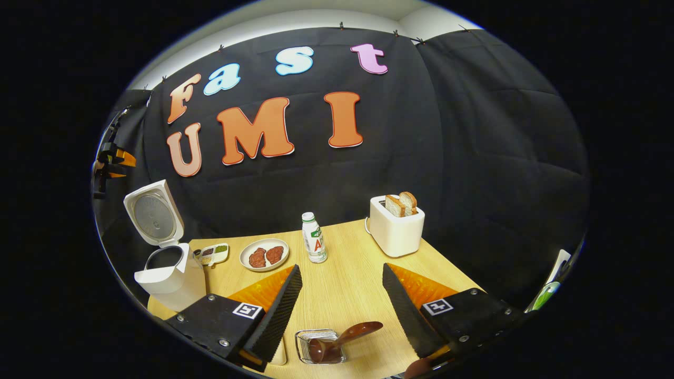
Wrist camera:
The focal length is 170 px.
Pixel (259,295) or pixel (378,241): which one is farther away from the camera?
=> Pixel (378,241).
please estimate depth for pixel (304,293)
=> 0.375 m.
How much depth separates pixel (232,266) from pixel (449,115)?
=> 0.148 m.
